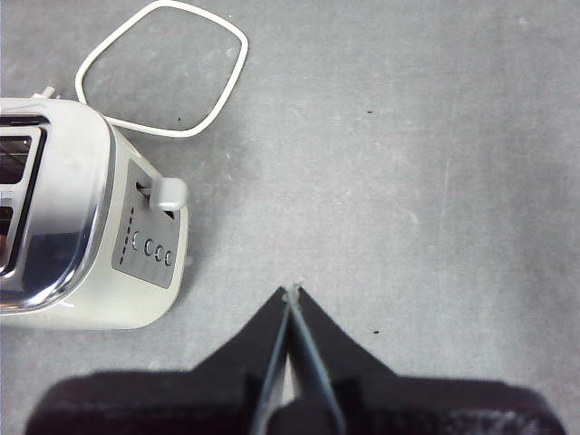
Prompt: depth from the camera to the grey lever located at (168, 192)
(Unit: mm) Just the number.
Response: 312

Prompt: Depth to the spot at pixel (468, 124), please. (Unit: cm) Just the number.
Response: 45.6

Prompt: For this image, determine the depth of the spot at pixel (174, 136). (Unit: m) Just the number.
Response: 0.469

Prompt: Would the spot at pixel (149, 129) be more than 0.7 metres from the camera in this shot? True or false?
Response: False.

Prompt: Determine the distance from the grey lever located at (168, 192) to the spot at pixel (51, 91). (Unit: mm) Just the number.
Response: 316

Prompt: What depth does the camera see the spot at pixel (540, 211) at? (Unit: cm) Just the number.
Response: 42.0

